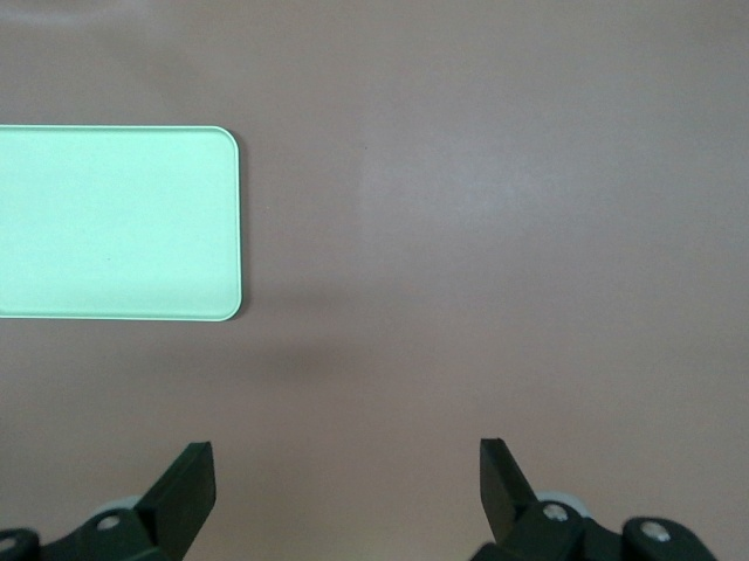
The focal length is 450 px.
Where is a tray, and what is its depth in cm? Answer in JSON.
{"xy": [121, 215], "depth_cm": 62.4}
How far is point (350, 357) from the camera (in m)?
0.64
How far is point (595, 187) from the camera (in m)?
0.60
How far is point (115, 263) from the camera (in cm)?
63.1
